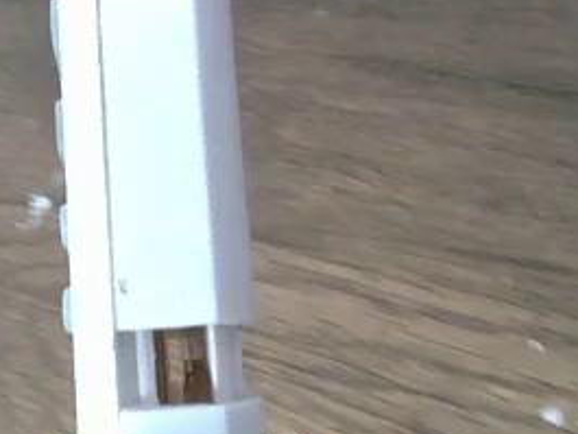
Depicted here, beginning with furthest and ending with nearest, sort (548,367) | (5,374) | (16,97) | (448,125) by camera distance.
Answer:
(16,97) > (5,374) > (448,125) > (548,367)

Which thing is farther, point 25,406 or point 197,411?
point 25,406

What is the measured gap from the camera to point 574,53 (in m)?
0.240

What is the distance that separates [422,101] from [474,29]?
0.027 m

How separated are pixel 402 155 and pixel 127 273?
0.194 m

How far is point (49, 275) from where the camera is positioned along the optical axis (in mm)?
312

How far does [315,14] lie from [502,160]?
0.309ft

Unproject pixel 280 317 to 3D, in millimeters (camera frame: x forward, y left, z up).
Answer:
(254, 3, -29)

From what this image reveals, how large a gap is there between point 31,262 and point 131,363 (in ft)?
0.875

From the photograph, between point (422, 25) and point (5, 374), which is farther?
point (5, 374)

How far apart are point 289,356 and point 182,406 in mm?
183

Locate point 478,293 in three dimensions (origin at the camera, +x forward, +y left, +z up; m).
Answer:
(0.227, -0.048, -0.020)

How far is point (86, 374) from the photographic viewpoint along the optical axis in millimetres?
67

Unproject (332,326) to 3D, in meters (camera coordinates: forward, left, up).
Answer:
(0.244, -0.012, -0.031)

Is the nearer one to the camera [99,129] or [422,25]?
[99,129]

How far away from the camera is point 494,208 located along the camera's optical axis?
0.234m

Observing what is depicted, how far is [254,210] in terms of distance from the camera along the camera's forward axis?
10.84 inches

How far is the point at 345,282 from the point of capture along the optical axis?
24.8cm

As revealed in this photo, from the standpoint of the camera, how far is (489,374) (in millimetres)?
217

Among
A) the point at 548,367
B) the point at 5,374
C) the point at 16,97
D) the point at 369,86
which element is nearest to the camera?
the point at 548,367

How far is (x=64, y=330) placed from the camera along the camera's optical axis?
0.297 metres

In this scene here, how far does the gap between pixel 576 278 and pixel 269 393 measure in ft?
0.291

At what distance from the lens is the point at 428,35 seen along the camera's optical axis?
268 mm
